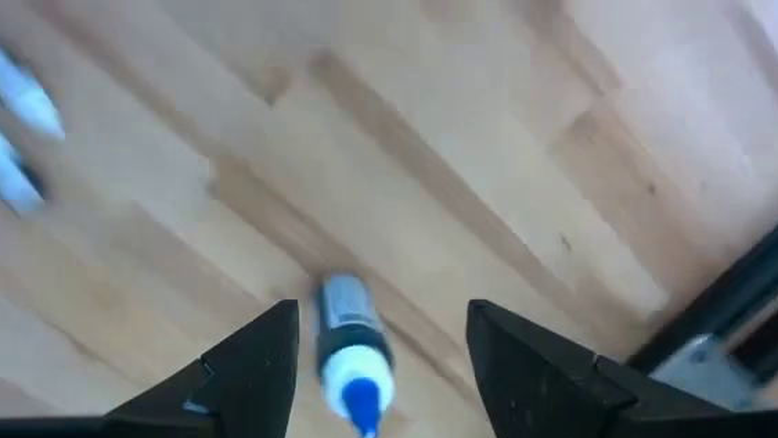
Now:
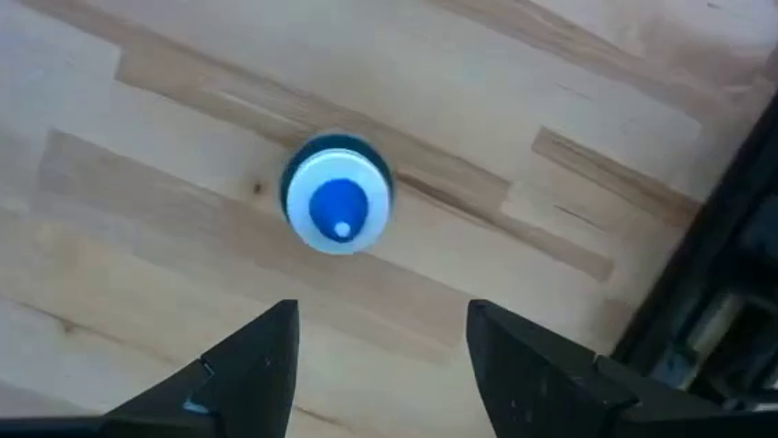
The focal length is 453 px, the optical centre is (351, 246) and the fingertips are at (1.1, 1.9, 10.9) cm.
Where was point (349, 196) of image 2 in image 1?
[368, 395]
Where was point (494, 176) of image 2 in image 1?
[444, 333]
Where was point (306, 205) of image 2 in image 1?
[340, 392]
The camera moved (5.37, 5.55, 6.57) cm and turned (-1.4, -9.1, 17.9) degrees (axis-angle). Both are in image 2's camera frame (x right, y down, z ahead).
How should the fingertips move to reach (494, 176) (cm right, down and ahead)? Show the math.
Match in image 1: (444, 333)
Lens distortion: small
Corrected for the turn = (444, 333) rotated by (1.4, 9.1, -17.9) degrees = (543, 280)
Disparity in y = 280 - 176 = 104 px
Pixels from centre = 280 - 246 = 34 px
Depth = (focal length * move down - pixels from centre * move ahead) / disparity = (453 * 5.55 - 34 * 6.57) / 104 = (2514.15 - 223.38) / 104 = 2290.77 / 104 = 22.0 cm
Right of the camera = (x - centre x) * depth / focal length = (494 - 351) * 22.0 / 453 = 6.9 cm
Down from the camera = (y - centre y) * depth / focal length = (176 - 246) * 22.0 / 453 = -3.4 cm
Offset = (right, down, depth) - fingertips = (6.9, -3.4, 22.0) - (1.1, 1.9, 10.9) = (5.8, -5.3, 11.1) cm
Between the fingers? no
